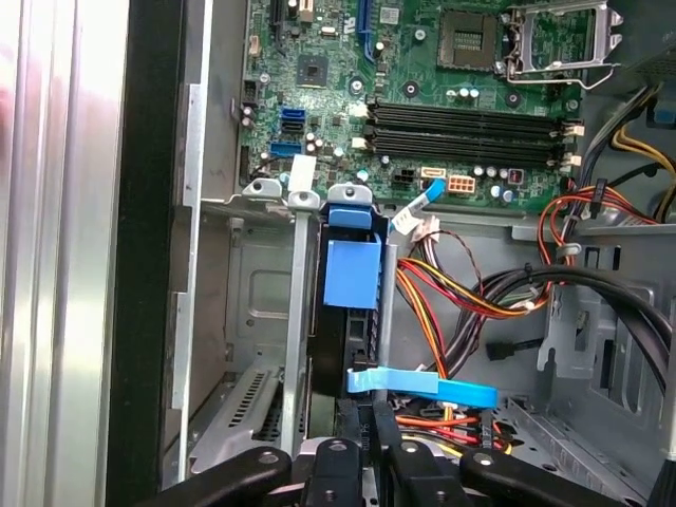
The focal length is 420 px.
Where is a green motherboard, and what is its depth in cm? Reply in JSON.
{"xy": [324, 58], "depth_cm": 30.1}
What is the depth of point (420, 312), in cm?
26.0
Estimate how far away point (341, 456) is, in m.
0.11
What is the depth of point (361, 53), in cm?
30.2
